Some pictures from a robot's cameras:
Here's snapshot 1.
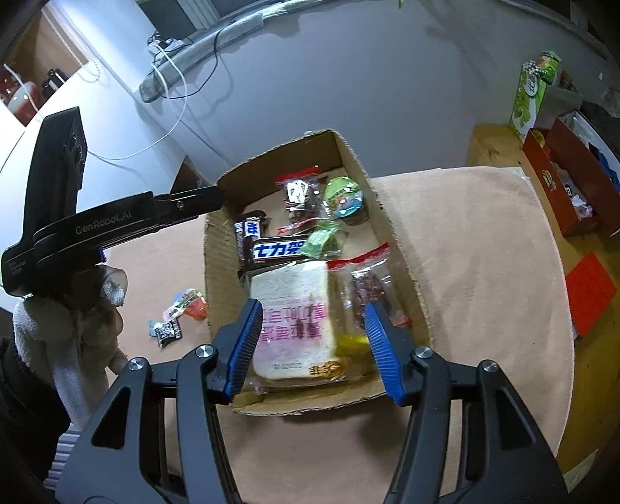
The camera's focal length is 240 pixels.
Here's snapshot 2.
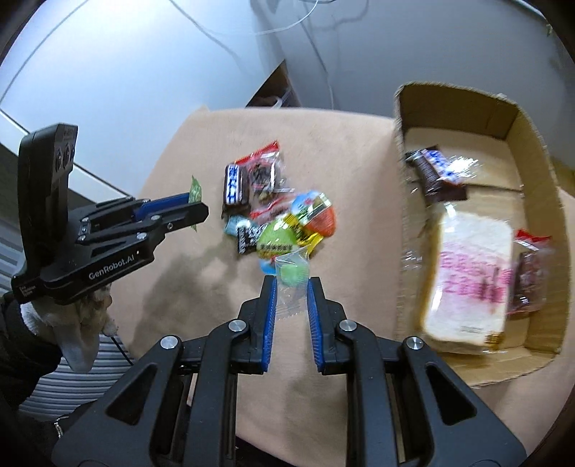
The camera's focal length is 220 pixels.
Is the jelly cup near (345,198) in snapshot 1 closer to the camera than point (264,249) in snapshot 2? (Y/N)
N

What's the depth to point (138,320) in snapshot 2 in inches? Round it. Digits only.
10

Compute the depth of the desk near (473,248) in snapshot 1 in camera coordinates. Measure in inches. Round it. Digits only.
8

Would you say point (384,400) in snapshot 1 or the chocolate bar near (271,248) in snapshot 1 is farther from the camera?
chocolate bar near (271,248) in snapshot 1

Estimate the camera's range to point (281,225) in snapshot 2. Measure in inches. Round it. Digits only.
8

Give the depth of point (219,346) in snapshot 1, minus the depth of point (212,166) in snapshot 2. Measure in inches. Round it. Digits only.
-9

